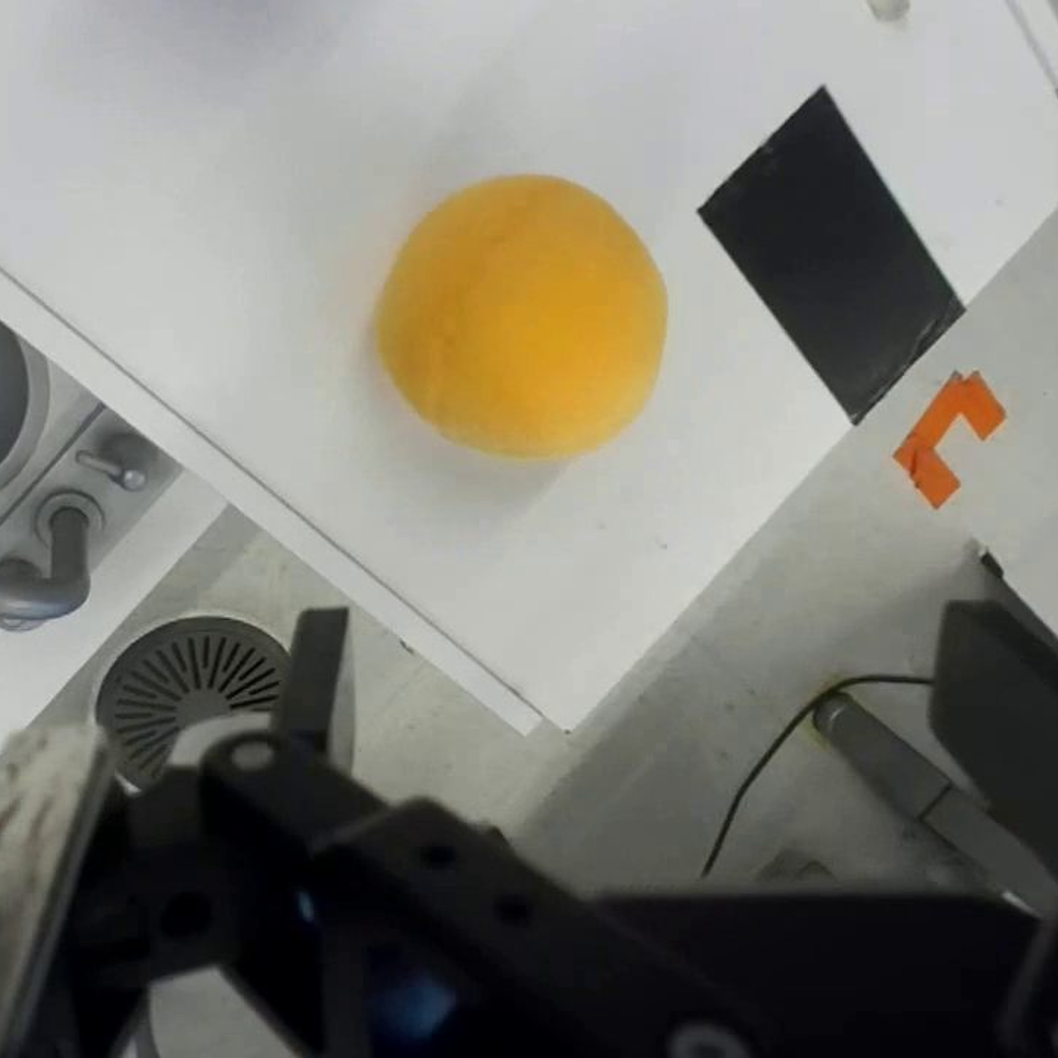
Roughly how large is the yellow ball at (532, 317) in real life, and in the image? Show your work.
Real span: about 6.6 cm
Opposite edges: (391, 271), (659, 360)
Span in pixels = sqrt((659 - 391)^2 + (360 - 271)^2) = 282 px
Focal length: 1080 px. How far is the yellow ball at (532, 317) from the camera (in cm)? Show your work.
Depth = focal length * real span / span in pixels = 1080 * 6.6 / 282 = 25.3 cm
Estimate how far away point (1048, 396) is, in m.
1.565
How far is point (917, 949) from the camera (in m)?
0.090
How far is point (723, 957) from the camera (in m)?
0.087
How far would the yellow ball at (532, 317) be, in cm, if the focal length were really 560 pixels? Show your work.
Depth = focal length * real span / span in pixels = 560 * 6.6 / 282 = 13.1 cm
